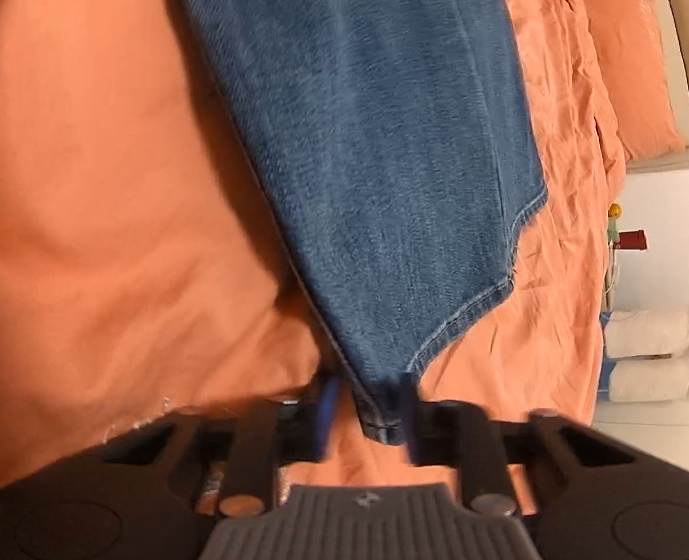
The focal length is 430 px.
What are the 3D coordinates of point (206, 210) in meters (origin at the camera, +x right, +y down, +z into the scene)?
(-0.041, -0.020, 0.119)

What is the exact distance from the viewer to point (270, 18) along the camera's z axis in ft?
0.370

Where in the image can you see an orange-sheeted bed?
(60, 153)

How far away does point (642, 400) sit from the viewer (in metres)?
1.535

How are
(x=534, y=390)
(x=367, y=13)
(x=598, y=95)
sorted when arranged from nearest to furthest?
1. (x=367, y=13)
2. (x=534, y=390)
3. (x=598, y=95)

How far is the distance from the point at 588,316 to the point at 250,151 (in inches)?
18.96

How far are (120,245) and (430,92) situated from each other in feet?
0.508

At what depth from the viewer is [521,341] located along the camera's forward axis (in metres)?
0.315

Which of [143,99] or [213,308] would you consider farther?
[213,308]

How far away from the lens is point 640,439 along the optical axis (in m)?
1.566

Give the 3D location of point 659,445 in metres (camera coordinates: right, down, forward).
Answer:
(1.454, 0.779, 1.482)

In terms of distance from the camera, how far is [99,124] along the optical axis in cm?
9.2

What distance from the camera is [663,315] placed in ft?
4.402

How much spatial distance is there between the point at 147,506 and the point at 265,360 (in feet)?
0.267

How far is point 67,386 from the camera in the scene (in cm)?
8.6

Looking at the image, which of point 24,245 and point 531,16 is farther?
point 531,16

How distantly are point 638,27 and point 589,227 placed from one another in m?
0.843

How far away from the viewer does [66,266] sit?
3.43 inches
